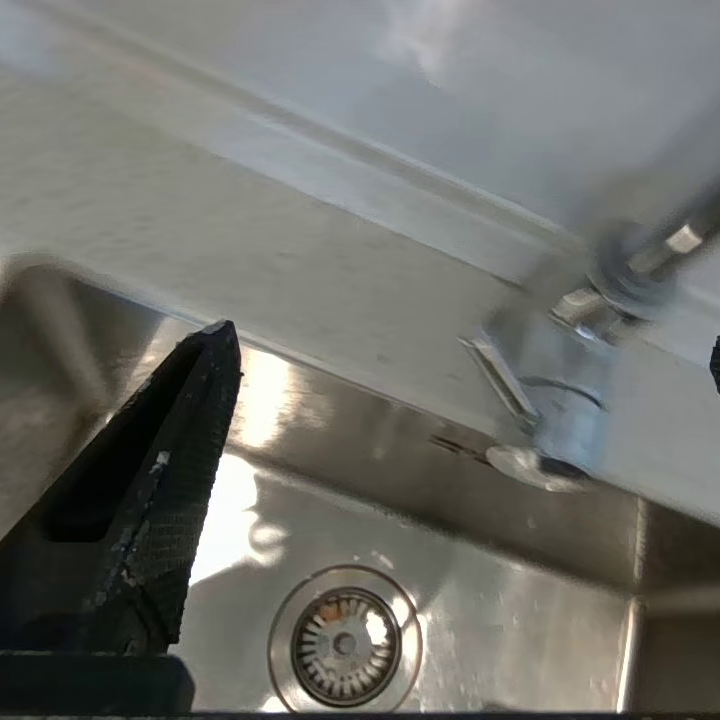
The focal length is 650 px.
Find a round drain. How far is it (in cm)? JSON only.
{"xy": [347, 631], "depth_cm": 50.0}
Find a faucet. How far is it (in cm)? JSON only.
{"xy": [542, 346], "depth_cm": 28.2}
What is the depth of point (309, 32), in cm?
29.4
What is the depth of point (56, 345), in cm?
38.1
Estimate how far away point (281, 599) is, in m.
0.495
